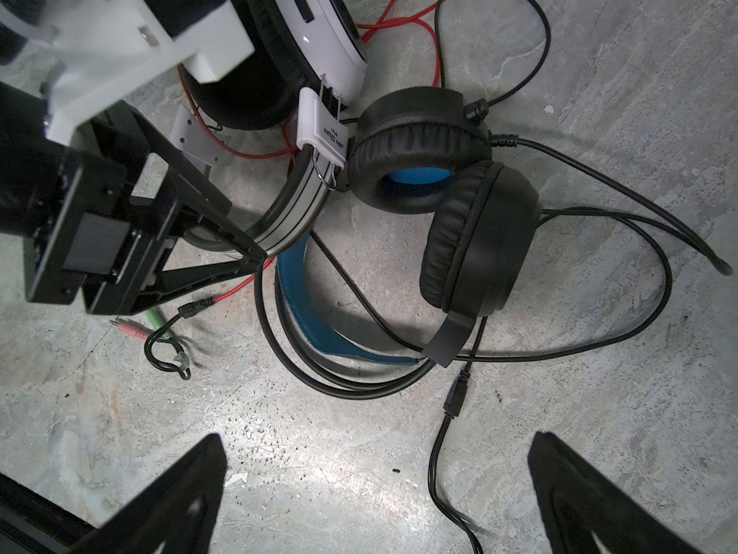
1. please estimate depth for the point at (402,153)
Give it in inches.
Around 7.5 in.
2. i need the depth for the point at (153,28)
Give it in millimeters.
Around 124 mm.
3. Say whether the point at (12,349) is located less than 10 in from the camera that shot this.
No.
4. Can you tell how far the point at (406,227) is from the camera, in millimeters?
Around 279 mm.
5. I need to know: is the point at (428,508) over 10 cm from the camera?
Yes.
